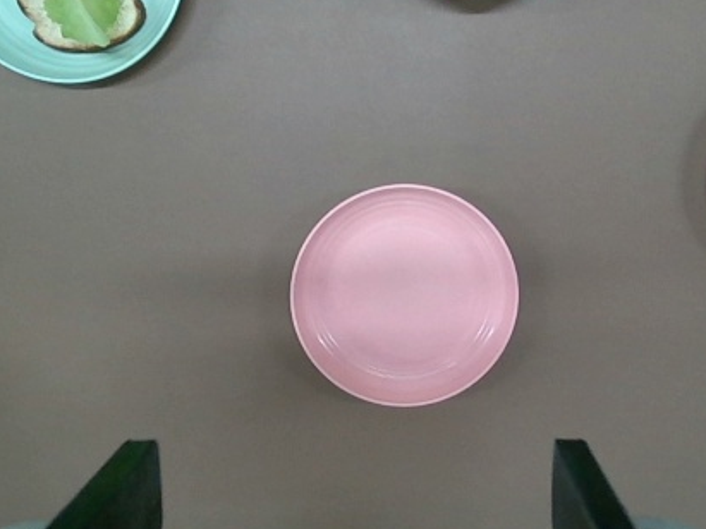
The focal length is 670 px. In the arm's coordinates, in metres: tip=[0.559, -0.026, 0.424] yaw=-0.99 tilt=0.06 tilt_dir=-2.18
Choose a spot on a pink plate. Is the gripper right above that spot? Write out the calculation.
Pink plate: pixel (406, 292)
Where the gripper would land: (377, 204)
Offset right in the picture ≈ 0.024 m
Offset up in the picture ≈ -0.082 m
Picture right, in the arm's axes = (cos(yaw), sin(yaw)) = (cos(-0.99), sin(-0.99)) = (0.549, -0.836)
Picture up, in the arm's axes = (-sin(yaw), cos(yaw)) = (0.836, 0.549)
Move = offset right × picture right + offset up × picture up = 0.024 × (0.549, -0.836) + (-0.082) × (0.836, 0.549) = (-0.055, -0.065) m
Target = tip + move = (0.559, -0.026) + (-0.055, -0.065) = (0.504, -0.091) m
Distance to move = √((-0.055)² + (-0.065)²) = 0.085 m
Lined up (within 0.02 m)? 0.085 ≥ 0.02, so no
